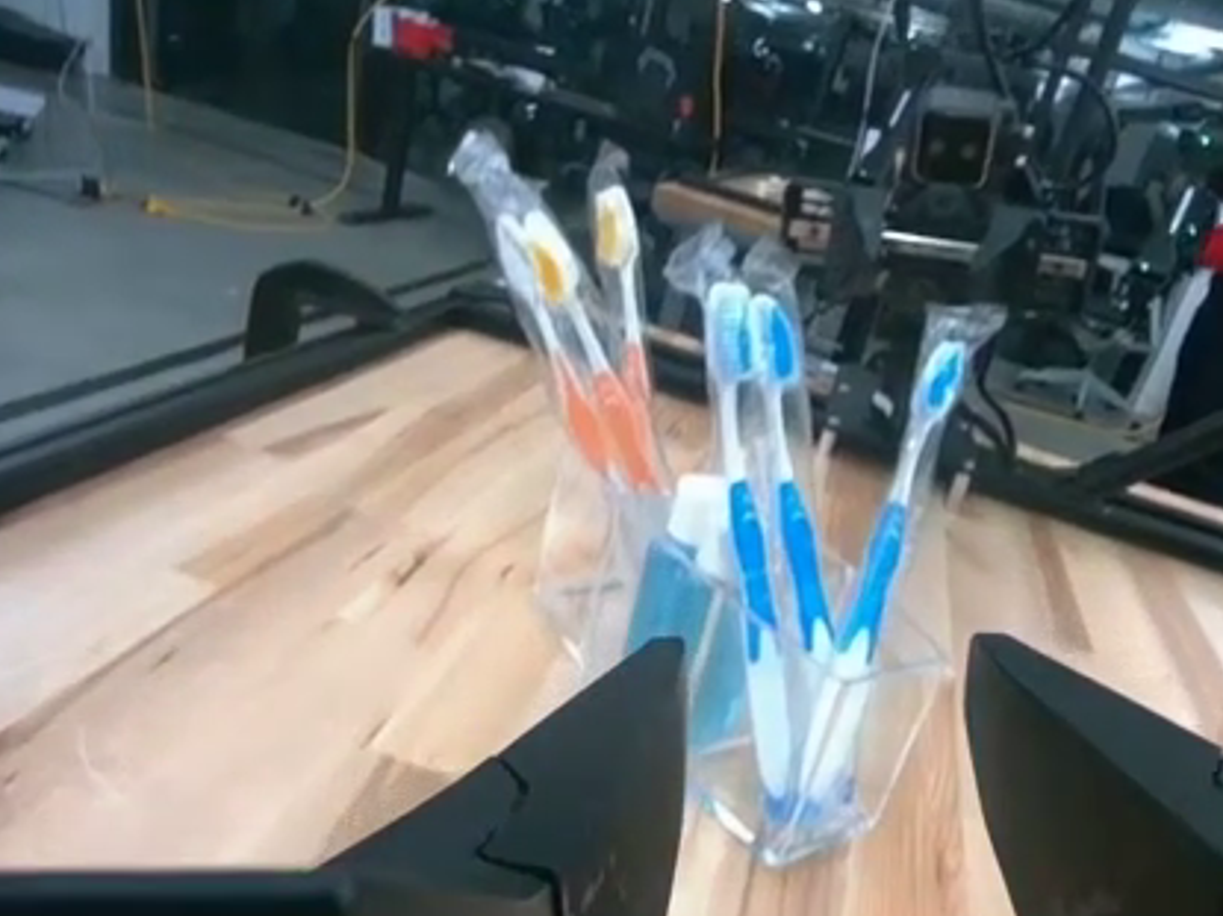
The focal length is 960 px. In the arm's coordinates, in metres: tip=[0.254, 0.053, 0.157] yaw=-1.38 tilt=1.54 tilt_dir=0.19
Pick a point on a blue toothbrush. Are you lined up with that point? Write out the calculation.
Blue toothbrush: at (776, 325)
Where the gripper would land if lowered vertically: below the image
Gap right in the image ~ -0.003 m
Gap up in the image ~ 0.218 m
Image right, in the arm's axes = (cos(yaw), sin(yaw)) = (cos(-1.38), sin(-1.38)) = (0.190, -0.982)
Image up, in the arm's axes = (-sin(yaw), cos(yaw)) = (0.982, 0.190)
Move = gap right * image right + gap up * image up = -0.003 * (0.190, -0.982) + 0.218 * (0.982, 0.190) = (0.214, 0.044) m
Target = tip + move = (0.254, 0.053) + (0.214, 0.044) = (0.468, 0.097) m
Length of the move = sqrt(0.214**2 + 0.044**2) = 0.218 m
Lined up (within 0.02 m)? 0.218 >= 0.02, so no
